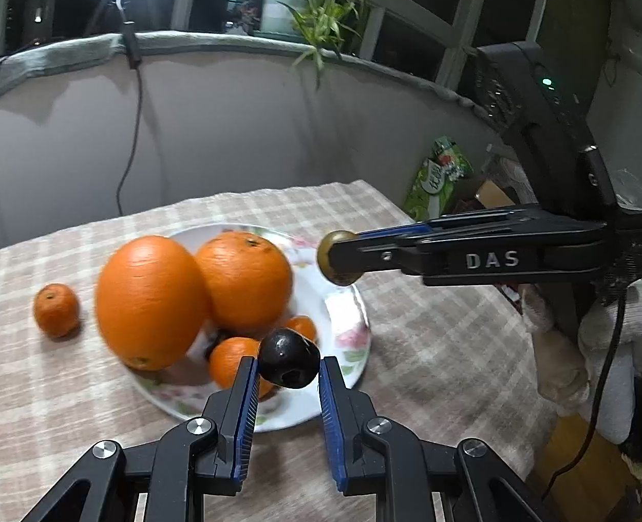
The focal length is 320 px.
- larger camera distance pixel (x=219, y=29) or pixel (x=57, y=88): pixel (x=219, y=29)
- shallower of pixel (x=285, y=495) and pixel (x=46, y=231): pixel (x=285, y=495)
- pixel (x=188, y=134) z distance from camera: 421 mm
- pixel (x=188, y=134) / pixel (x=57, y=88) distance: 218 mm
- 3D dist pixel (x=424, y=39) to pixel (x=46, y=231): 1930 mm
- pixel (x=424, y=39) camera range: 1420 mm
